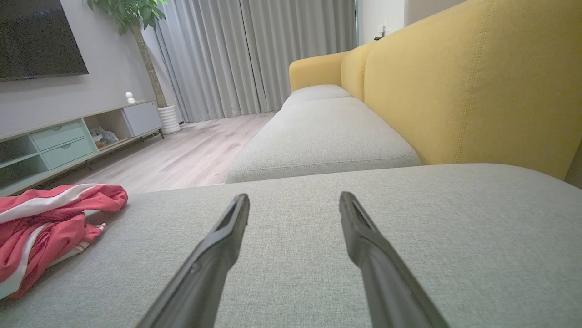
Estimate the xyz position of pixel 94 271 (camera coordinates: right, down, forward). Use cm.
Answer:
(-24.2, 11.0, 26.7)

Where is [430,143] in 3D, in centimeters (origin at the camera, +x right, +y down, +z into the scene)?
(37.9, -10.7, 60.8)

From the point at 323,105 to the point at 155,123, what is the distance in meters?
2.392

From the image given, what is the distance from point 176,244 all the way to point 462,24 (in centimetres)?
69.9

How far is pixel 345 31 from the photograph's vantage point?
10.024 feet

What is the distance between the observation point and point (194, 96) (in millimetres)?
3643

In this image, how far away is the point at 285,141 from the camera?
71.6cm

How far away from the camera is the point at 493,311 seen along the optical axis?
16.8 cm

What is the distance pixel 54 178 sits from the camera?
1894 mm

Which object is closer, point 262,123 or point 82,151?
point 82,151

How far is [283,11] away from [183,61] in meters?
1.669

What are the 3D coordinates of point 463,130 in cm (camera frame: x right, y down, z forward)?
(39.3, -12.0, 50.4)

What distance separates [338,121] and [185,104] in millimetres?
3634

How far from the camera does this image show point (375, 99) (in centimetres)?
116.8

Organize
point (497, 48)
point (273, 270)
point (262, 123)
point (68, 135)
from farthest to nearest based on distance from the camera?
point (262, 123) → point (68, 135) → point (497, 48) → point (273, 270)

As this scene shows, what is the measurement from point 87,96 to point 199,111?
1654 mm

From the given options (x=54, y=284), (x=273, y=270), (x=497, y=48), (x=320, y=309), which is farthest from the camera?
(x=497, y=48)

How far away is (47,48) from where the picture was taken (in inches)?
70.52

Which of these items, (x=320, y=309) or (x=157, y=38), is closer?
(x=320, y=309)

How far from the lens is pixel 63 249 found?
11.08 inches

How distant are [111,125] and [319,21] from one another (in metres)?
2.902

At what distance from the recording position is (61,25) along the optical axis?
1.893 metres
